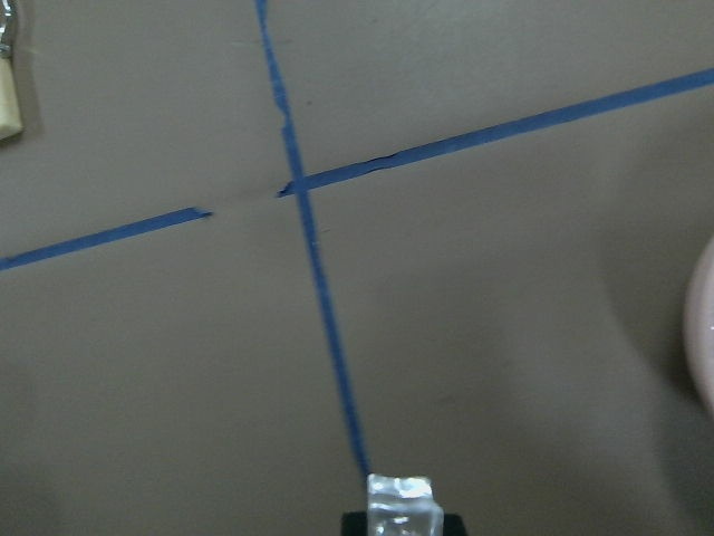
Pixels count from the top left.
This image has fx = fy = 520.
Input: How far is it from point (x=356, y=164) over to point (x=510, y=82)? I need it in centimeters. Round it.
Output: 12 cm
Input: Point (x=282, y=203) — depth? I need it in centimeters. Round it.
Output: 38 cm
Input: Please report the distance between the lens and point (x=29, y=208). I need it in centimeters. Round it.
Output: 43 cm
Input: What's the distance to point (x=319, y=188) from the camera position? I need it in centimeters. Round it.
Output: 38 cm
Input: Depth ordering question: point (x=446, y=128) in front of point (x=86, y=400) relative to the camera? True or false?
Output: True
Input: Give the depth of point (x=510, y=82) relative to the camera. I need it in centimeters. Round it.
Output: 35 cm
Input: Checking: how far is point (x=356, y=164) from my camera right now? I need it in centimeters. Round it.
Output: 37 cm
